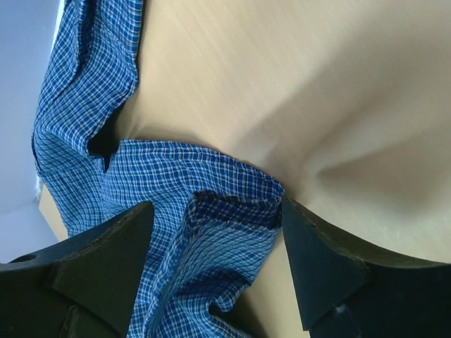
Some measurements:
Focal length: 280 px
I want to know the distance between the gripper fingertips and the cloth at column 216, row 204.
Approximately 0.006 m.

